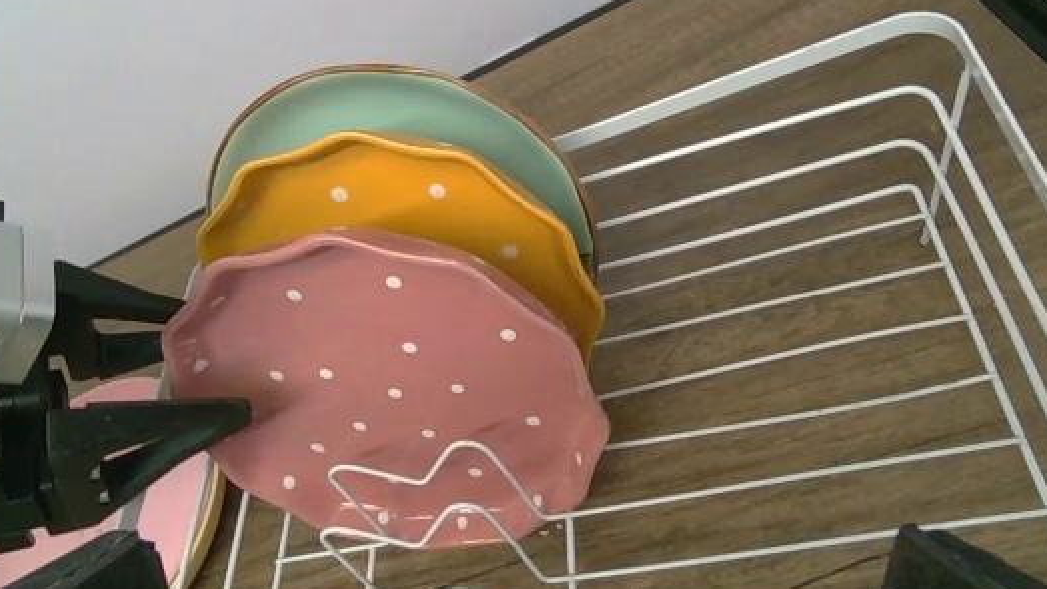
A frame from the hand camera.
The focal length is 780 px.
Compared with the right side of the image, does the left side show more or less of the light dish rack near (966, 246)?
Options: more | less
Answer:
less
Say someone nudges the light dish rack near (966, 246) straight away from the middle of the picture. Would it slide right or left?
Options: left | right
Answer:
right
